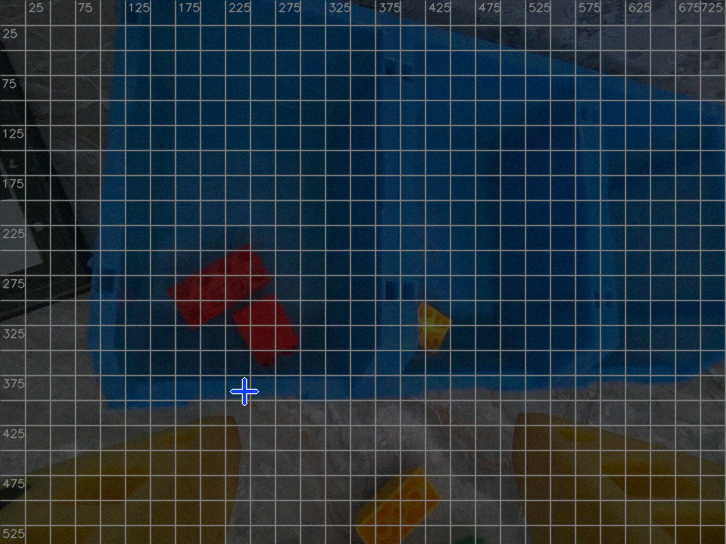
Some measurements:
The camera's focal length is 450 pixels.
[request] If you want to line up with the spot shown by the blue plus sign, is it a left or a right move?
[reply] left
